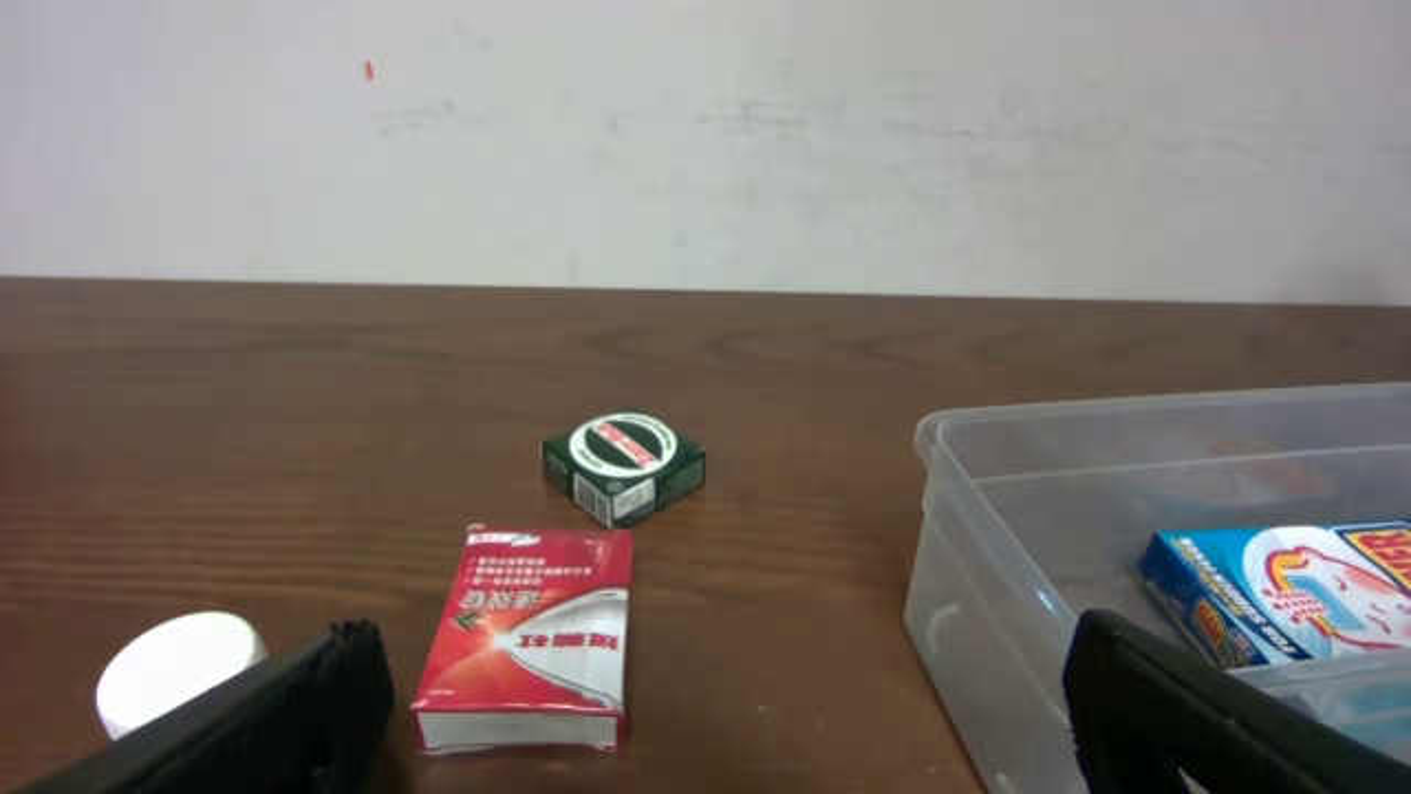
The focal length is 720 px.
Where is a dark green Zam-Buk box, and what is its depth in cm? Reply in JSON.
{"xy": [625, 464], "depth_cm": 36.2}
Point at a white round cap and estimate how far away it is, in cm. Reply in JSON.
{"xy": [203, 647], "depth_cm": 16.5}
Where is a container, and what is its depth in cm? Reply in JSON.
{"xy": [1061, 477], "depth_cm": 30.9}
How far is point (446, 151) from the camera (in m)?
0.553
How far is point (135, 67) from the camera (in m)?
0.514
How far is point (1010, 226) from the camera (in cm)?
60.6
